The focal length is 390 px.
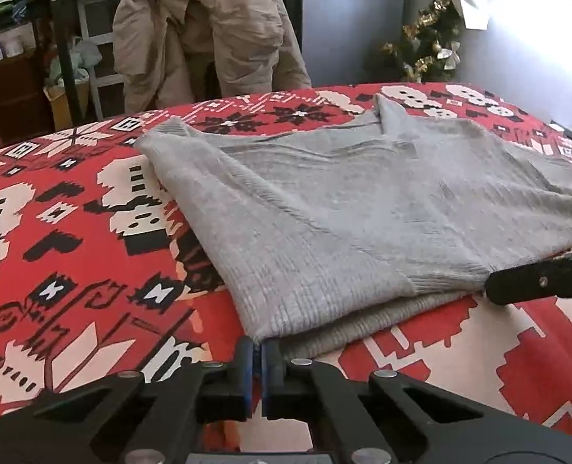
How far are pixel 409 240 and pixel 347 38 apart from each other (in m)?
1.566

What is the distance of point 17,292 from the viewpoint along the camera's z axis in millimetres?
191

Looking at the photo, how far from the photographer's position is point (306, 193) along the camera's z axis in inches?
10.12

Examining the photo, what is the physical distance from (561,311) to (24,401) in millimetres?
304

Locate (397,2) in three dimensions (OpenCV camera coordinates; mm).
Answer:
(522, -1049, 1479)

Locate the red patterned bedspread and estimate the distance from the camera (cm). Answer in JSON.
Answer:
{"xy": [27, 258], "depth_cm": 21.6}

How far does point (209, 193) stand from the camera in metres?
0.238

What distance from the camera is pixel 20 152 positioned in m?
0.350

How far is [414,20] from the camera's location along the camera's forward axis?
1453mm

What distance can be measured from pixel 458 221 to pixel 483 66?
136.8 centimetres

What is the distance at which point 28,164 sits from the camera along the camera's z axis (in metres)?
0.328

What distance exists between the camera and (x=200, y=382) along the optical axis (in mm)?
89

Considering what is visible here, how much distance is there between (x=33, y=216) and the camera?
0.253 meters

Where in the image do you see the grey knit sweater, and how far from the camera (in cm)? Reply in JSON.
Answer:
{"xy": [362, 218], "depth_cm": 23.7}

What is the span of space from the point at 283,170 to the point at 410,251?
0.113 m

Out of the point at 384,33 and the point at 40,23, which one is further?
the point at 384,33

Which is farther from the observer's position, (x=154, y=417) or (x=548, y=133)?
(x=548, y=133)

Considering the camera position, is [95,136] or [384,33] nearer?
[95,136]

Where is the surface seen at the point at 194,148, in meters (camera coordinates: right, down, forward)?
(-0.067, -0.063, 0.275)
